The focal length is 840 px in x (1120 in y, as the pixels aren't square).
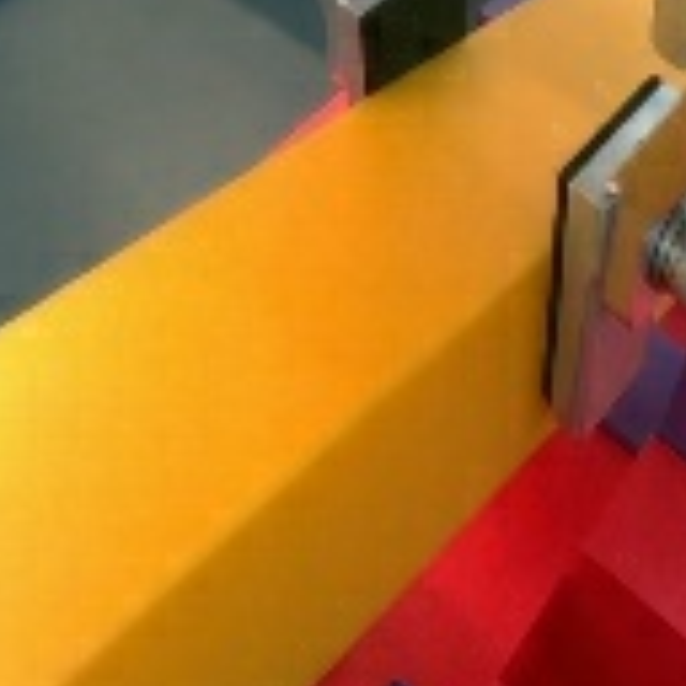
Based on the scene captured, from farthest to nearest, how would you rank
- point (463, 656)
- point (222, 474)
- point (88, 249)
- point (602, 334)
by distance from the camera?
point (88, 249) → point (463, 656) → point (602, 334) → point (222, 474)

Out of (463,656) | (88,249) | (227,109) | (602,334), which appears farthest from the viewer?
(227,109)

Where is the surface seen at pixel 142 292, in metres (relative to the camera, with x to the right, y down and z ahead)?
(-0.025, -0.004, 0.110)

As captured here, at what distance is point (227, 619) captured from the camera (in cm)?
9.6

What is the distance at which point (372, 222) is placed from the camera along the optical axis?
11.9 centimetres

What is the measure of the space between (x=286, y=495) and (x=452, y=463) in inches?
1.42

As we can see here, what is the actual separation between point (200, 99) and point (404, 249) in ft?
0.93

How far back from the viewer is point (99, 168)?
361 millimetres

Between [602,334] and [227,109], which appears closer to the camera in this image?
[602,334]

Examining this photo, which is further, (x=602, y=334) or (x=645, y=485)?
(x=645, y=485)

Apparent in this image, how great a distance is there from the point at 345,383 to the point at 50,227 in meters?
0.27

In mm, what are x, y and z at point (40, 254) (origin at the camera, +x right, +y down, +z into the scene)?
(-113, -24, 336)

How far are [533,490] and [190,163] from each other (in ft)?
0.66

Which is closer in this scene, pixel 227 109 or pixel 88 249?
pixel 88 249

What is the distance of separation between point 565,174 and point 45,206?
28.0 cm

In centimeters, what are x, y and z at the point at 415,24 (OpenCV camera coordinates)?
(1.2, -3.8, 13.8)

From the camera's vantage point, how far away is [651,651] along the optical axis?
0.19 metres

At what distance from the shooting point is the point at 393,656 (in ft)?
0.63

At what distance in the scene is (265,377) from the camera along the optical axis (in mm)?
102

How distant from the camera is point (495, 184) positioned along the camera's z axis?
0.12 m

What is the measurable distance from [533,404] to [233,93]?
0.28 meters

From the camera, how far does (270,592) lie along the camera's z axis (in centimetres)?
10.0

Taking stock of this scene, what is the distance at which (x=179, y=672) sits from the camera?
93mm
